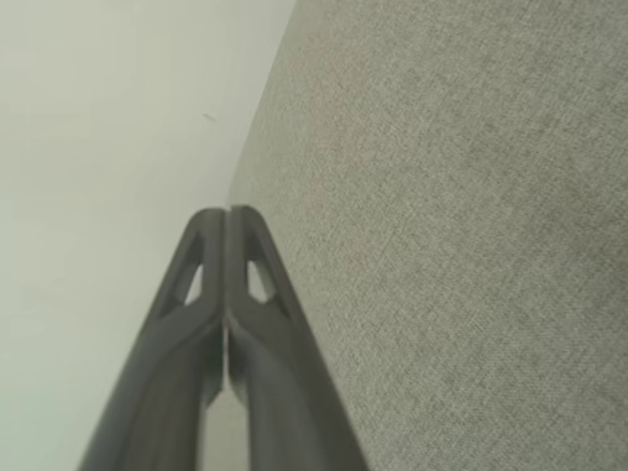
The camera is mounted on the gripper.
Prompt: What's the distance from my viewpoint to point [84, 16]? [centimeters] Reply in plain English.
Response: The camera is separated from point [84, 16] by 54 cm.

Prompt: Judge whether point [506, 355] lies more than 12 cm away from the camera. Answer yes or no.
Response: Yes

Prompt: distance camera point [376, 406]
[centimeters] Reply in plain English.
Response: From the lens, point [376, 406] is about 23 cm away.

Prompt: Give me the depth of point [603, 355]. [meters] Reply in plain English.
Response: Point [603, 355] has a depth from the camera of 0.16 m.

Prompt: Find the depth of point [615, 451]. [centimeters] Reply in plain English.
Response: Along the camera's viewing axis, point [615, 451] is 15 cm out.

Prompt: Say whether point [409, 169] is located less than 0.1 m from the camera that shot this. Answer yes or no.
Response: No

